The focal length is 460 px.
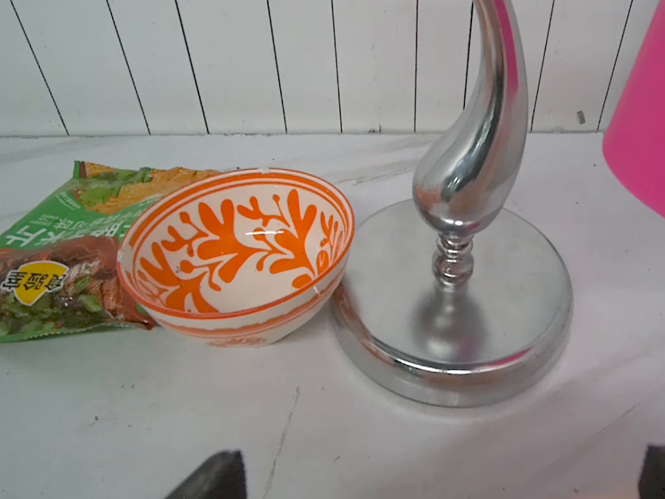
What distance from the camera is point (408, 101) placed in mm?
458

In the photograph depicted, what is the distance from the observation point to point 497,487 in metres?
0.207

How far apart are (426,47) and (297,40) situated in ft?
0.396

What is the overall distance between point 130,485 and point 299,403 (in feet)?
0.246

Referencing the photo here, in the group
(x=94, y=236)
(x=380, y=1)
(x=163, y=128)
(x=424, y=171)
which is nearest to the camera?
(x=424, y=171)

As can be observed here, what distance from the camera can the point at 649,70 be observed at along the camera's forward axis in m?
0.123

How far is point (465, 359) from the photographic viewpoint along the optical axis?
0.773ft

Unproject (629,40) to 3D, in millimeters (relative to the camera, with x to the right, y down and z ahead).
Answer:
(288, -190, 387)

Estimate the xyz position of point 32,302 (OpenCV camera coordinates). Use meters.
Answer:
(-0.152, 0.024, 0.289)

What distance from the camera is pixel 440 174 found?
231mm

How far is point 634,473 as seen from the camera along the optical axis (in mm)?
199

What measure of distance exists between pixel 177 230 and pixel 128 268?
0.042m

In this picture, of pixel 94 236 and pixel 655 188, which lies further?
pixel 94 236

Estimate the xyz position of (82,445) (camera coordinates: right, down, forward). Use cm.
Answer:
(-11.1, 8.3, 25.4)

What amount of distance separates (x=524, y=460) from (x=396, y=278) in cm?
11.7

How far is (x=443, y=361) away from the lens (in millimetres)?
237

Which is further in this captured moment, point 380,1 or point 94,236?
point 380,1

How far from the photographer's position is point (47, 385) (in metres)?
0.281

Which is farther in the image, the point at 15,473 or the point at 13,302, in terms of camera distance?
the point at 13,302

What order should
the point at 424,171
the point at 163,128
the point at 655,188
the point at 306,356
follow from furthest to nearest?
the point at 163,128 → the point at 306,356 → the point at 424,171 → the point at 655,188

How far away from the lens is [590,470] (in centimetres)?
20.4

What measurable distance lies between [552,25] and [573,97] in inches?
2.99

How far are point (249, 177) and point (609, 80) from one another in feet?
1.204
